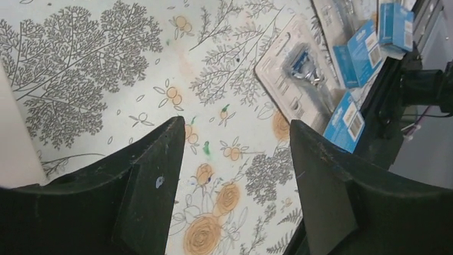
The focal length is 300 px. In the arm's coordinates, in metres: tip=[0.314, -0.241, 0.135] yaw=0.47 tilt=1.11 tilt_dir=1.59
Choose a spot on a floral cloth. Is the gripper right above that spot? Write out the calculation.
Floral cloth: pixel (143, 8)
Going straight down, the gripper lands at: (142, 118)
Gap right in the image ≈ -0.003 m
Gap up in the image ≈ 0.085 m
Image right, in the arm's axes = (cos(yaw), sin(yaw)) = (cos(0.47), sin(0.47)) = (0.892, 0.453)
Image up, in the arm's axes = (-sin(yaw), cos(yaw)) = (-0.453, 0.892)
Move = gap right × image right + gap up × image up = -0.003 × (0.892, 0.453) + 0.085 × (-0.453, 0.892) = (-0.041, 0.074) m
Goal = tip + move = (0.314, -0.241) + (-0.041, 0.074) = (0.273, -0.167) m
Distance to move = √((-0.041)² + 0.074²) = 0.085 m
Lined up (within 0.02 m)? 0.085 ≥ 0.02, so no
